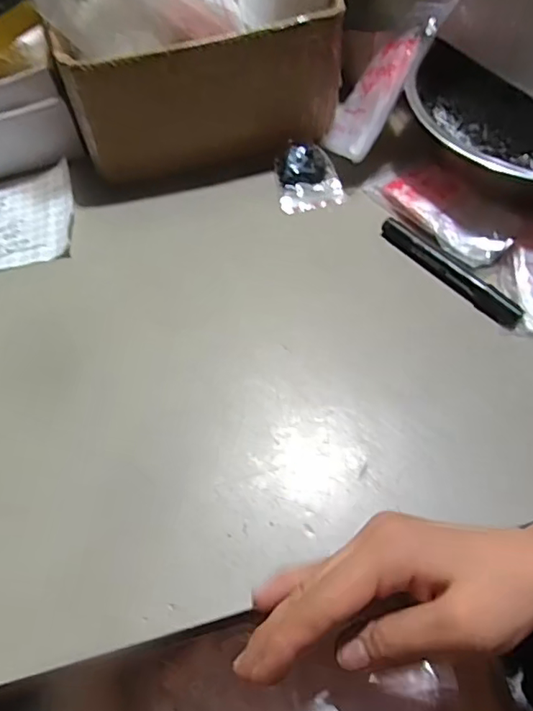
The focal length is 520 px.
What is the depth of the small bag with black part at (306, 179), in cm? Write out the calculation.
Opposite edges: (301, 143), (301, 213)
True size ≈ 6.7 cm
Size in the image = 213 − 143 = 70 px
Depth = focal length × true size / size in the image = 520 × 6.7 / 70 = 49.8 cm
